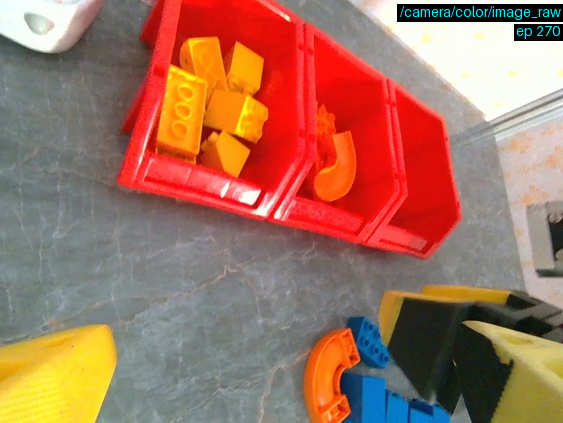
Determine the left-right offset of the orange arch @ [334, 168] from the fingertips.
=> Looks like 5.2 cm to the right.
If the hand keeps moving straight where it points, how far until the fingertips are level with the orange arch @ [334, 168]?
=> Approx. 26.3 cm.
